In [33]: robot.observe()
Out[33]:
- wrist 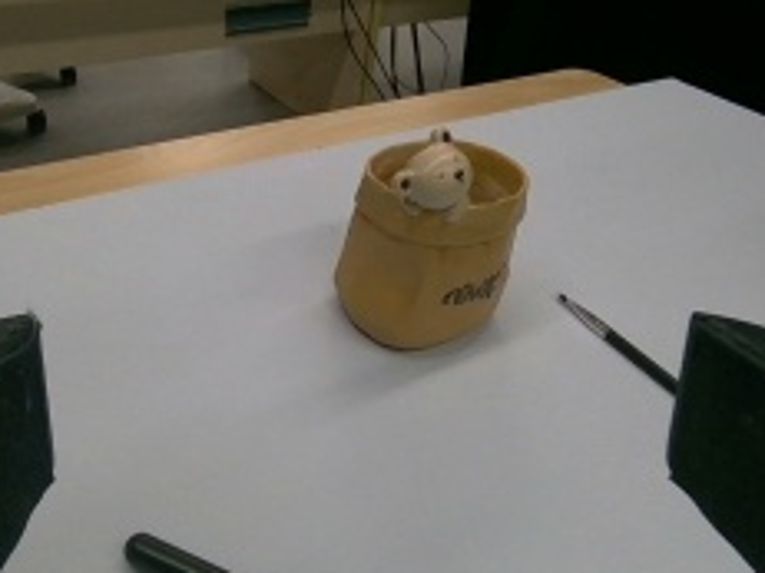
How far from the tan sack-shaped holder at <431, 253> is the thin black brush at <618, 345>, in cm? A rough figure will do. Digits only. 12
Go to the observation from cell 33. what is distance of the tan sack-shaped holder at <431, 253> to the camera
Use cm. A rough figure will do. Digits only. 31
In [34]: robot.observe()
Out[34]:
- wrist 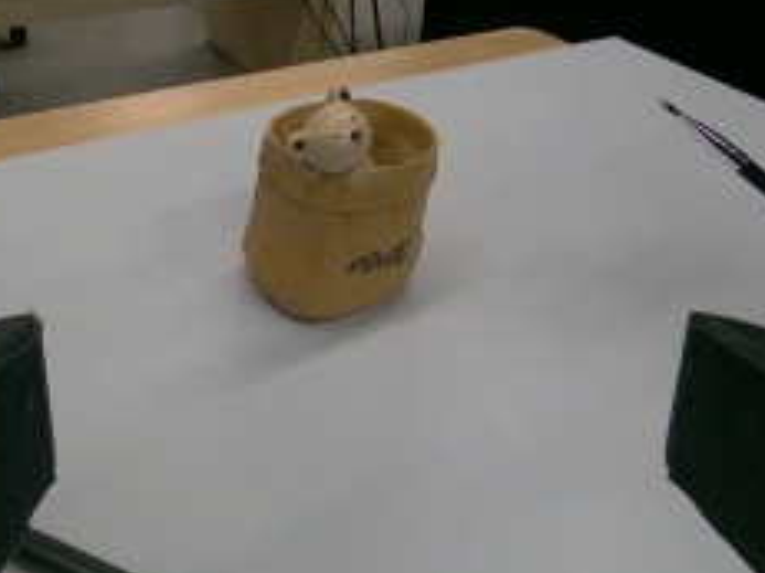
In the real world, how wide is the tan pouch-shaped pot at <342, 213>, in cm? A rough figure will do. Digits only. 7
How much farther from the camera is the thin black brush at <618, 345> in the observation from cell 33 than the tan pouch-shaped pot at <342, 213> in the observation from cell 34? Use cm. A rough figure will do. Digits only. 6
